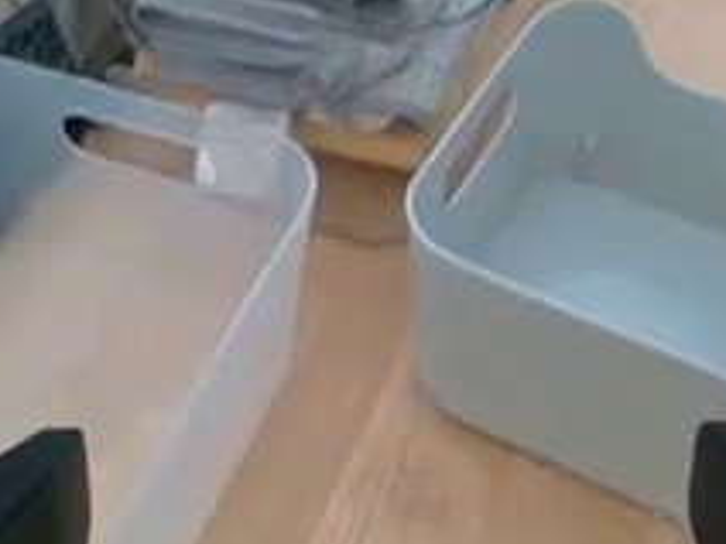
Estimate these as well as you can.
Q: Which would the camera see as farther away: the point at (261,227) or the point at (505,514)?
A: The point at (261,227)
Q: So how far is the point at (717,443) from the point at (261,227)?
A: 32.0 centimeters
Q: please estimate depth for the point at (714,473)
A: 10.5 centimeters
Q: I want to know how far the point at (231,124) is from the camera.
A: 38.5 centimeters
